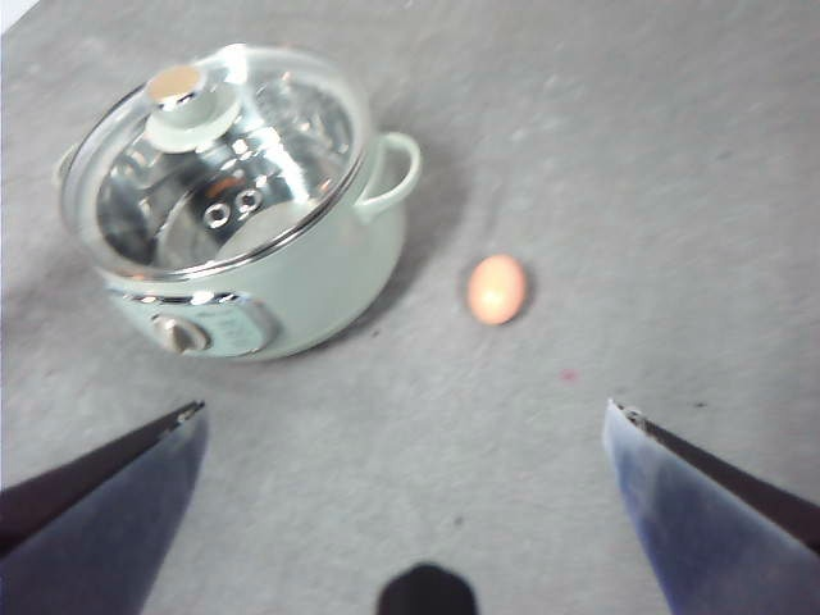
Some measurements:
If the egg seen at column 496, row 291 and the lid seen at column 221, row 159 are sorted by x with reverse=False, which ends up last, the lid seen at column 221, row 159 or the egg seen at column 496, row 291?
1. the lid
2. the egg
2
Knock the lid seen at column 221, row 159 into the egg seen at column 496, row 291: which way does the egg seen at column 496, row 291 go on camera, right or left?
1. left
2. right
2
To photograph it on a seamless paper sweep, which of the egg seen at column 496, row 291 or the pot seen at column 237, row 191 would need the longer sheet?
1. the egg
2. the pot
2
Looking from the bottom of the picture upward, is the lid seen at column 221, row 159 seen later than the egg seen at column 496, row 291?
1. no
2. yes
2
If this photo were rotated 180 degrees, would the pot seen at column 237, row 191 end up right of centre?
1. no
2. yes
2
